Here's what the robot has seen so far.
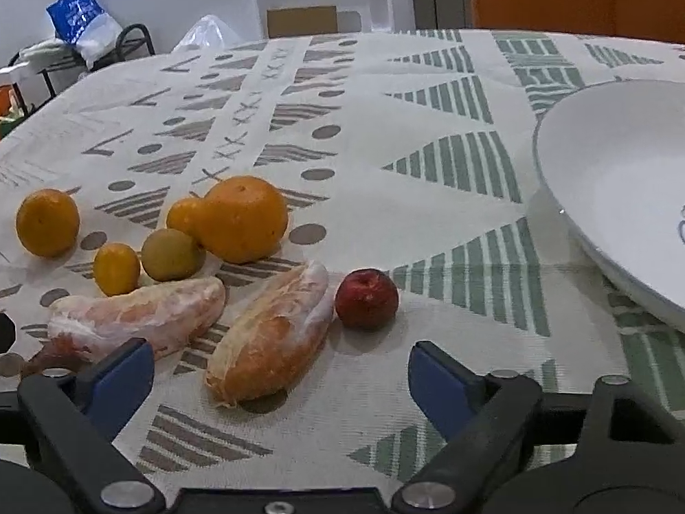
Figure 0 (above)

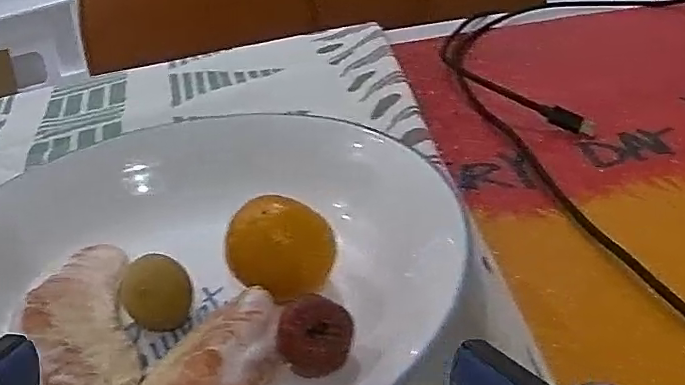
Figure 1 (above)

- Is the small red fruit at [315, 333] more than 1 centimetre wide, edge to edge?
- yes
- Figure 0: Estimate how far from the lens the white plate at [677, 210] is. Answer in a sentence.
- It's roughly 20.6 centimetres from the lens.
